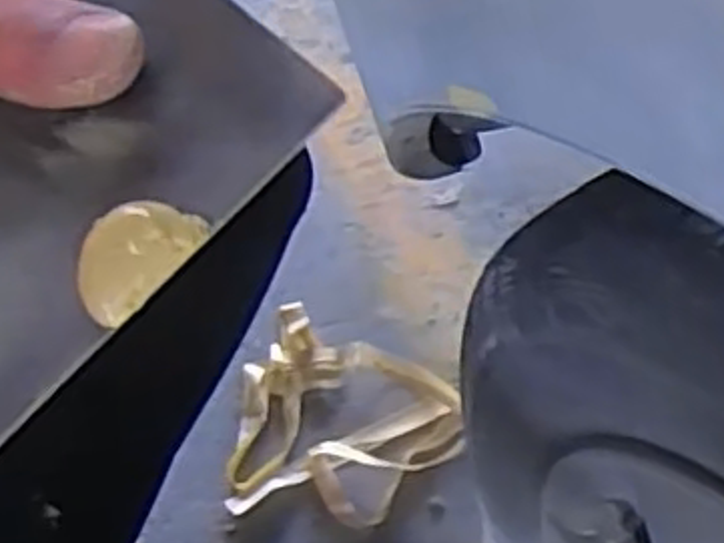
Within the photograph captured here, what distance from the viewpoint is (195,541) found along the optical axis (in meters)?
0.804

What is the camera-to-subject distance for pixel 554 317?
450 millimetres

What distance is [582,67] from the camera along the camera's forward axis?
10.49 inches

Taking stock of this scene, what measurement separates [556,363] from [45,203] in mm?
283

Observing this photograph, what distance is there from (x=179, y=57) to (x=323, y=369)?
615 millimetres

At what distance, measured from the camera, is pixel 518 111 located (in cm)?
31.4

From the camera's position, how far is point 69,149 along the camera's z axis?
9.32 inches

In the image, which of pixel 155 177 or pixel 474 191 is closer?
pixel 155 177

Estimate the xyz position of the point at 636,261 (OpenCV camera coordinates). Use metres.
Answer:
(0.091, -0.003, 0.390)

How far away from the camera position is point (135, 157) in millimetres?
229

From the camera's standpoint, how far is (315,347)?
84.1 centimetres

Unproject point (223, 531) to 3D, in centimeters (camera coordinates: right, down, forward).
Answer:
(-9.6, 18.1, 80.4)

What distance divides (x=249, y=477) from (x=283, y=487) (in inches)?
0.98

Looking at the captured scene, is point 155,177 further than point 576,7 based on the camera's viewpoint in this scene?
No

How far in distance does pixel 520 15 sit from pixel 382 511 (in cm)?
57.0

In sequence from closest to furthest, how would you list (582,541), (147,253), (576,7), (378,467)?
(147,253), (576,7), (582,541), (378,467)

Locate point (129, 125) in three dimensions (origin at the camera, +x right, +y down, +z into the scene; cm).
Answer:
(-4.7, -3.0, 23.3)

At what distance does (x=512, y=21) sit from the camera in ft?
0.959

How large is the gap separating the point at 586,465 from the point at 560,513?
81mm

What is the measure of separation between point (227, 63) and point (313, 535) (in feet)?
2.038

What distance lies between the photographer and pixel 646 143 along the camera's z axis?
0.255m

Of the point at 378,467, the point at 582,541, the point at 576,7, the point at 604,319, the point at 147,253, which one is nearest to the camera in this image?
the point at 147,253

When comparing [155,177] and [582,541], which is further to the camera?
[582,541]
